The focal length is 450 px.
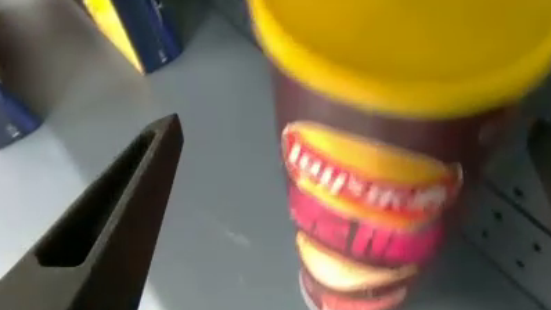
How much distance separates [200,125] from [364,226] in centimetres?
25.4

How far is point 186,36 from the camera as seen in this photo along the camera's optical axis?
42.9 centimetres

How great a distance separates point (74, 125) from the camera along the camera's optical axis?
15.28 inches

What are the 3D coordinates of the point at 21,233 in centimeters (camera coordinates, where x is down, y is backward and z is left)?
(5.5, -33.9, 17.6)

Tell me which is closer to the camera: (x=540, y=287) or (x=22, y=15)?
(x=540, y=287)

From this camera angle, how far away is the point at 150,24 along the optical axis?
0.372 meters

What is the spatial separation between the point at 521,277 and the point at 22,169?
0.368 m

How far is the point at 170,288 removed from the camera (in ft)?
1.001

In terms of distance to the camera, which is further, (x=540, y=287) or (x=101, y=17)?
(x=101, y=17)

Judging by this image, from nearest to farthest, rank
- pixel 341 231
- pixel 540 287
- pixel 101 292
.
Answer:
pixel 101 292 → pixel 341 231 → pixel 540 287

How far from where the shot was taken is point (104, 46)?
0.426m

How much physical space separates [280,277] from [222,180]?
0.289ft

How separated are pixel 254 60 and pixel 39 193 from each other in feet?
0.655

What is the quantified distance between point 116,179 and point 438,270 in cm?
24.7

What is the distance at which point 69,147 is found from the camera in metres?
0.377

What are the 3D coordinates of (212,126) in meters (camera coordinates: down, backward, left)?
(-0.023, -0.377, 0.050)

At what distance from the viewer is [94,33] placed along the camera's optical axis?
1.421 ft

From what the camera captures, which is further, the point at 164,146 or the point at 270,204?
the point at 270,204

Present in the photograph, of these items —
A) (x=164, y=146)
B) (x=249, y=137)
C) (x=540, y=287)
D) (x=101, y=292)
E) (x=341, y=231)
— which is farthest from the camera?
(x=249, y=137)

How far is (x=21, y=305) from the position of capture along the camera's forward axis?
0.237ft

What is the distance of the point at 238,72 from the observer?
1.328 feet

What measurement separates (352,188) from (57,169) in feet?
0.988

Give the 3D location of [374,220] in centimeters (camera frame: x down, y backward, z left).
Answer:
(2.1, -14.1, -3.1)
